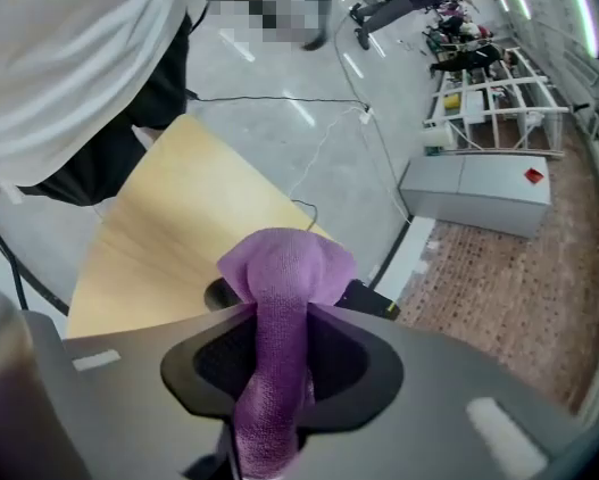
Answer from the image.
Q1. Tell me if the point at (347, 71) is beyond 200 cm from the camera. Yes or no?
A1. no

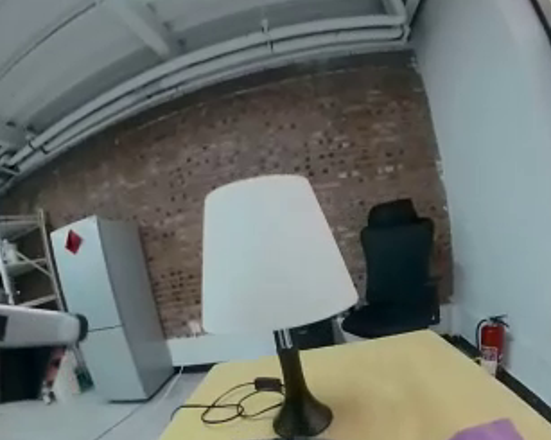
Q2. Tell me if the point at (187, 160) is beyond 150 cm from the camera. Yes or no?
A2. yes

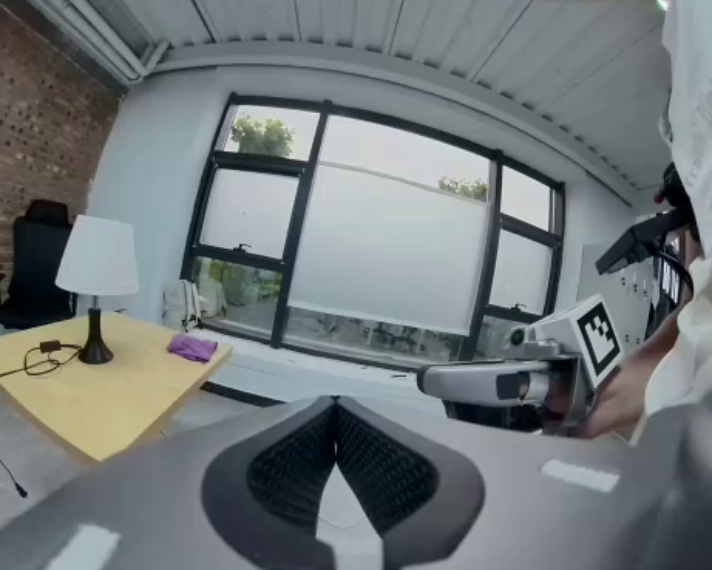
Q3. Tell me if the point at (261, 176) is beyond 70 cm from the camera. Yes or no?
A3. yes

